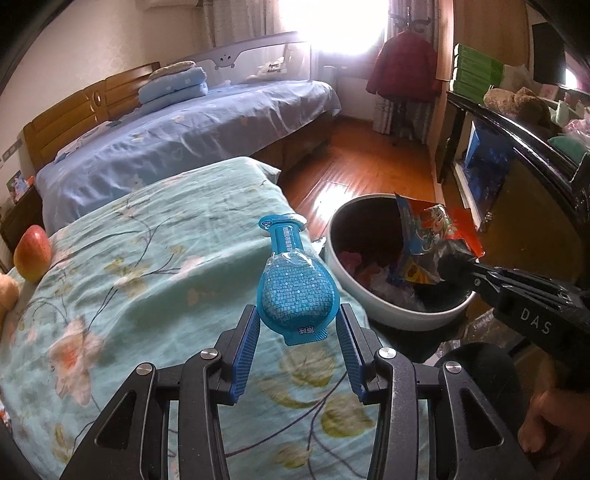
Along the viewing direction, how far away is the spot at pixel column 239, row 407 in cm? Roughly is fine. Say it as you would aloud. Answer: Twelve centimetres.
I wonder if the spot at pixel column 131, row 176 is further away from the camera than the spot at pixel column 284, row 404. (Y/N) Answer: Y.
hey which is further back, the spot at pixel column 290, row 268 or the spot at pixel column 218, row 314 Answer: The spot at pixel column 218, row 314.
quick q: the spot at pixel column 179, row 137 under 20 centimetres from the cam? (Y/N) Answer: N.
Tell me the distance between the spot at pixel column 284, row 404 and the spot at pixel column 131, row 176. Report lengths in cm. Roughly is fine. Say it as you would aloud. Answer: Fifty-five centimetres.
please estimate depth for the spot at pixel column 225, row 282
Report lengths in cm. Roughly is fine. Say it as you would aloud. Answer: Nineteen centimetres.
